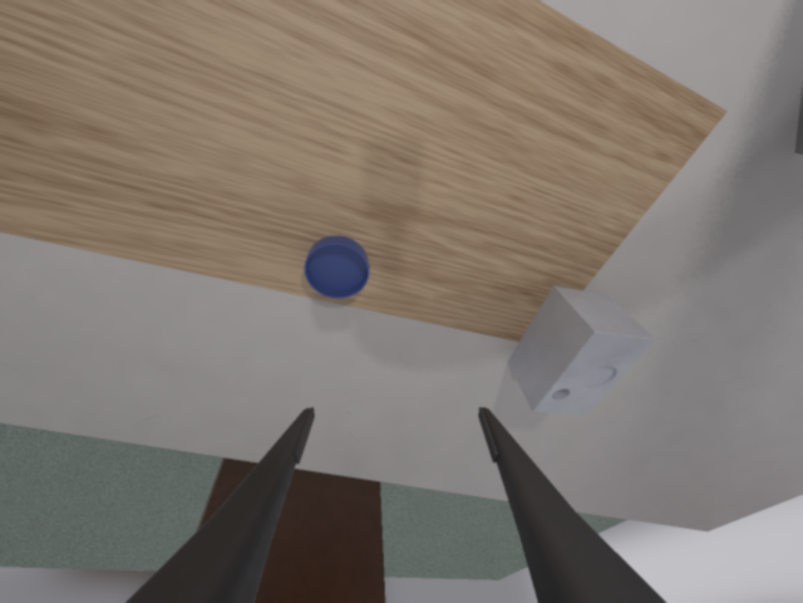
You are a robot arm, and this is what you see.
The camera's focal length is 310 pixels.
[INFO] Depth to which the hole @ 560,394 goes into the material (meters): 0.008
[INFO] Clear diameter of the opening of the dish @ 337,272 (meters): 0.048
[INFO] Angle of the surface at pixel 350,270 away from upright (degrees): 90
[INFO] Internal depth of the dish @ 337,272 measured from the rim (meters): 0.011
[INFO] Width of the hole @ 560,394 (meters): 0.017
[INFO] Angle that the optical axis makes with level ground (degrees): 53
